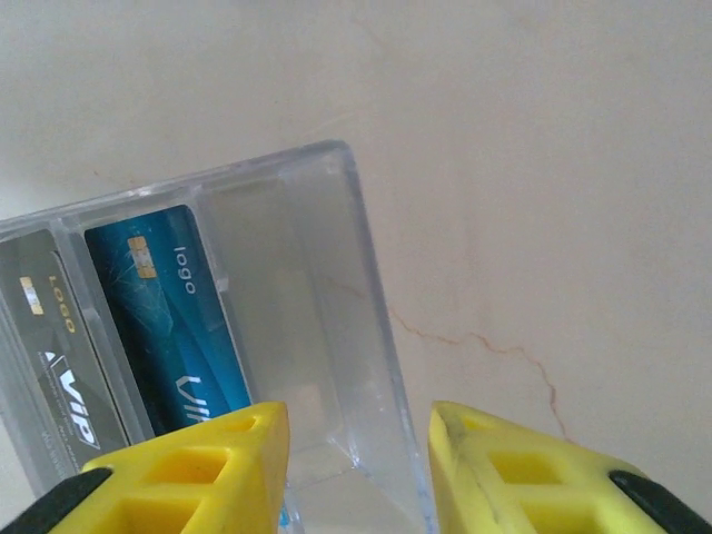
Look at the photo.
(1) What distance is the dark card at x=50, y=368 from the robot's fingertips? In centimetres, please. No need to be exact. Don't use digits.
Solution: Ten centimetres.
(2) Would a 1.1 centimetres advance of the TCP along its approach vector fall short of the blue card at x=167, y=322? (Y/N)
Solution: Y.
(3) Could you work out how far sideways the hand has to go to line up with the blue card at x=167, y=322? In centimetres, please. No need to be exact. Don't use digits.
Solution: Left by five centimetres.
